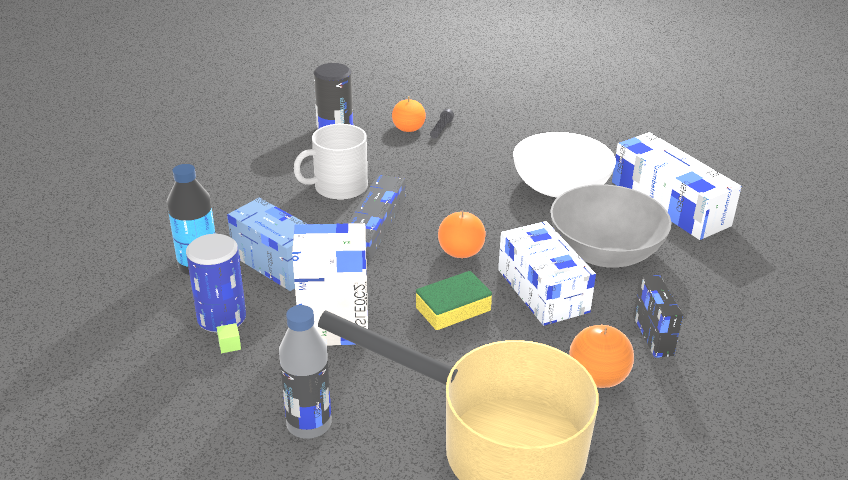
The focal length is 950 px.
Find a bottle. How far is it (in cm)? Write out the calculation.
Pixel: (305, 375)
Endpoints: (281, 373), (327, 369)
Size in pixels = sqrt((327 - 281)^2 + (373 - 369)^2) = 46 px
Actual size: about 5.3 cm
Distance from the camera = focal length * actual size / size in pixels = 950 * 5.3 / 46 = 109.5 cm
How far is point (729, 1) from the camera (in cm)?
226.9
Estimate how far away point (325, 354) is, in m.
1.069
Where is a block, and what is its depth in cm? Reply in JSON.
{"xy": [228, 338], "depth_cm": 122.7}
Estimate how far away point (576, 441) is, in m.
1.007
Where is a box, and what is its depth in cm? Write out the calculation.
Pixel: (265, 239)
Endpoints: (252, 267), (283, 211)
Size in pixels = sqrt((283 - 252)^2 + (267 - 211)^2) = 64 px
Actual size: about 9.5 cm
Distance from the camera = focal length * actual size / size in pixels = 950 * 9.5 / 64 = 141.0 cm
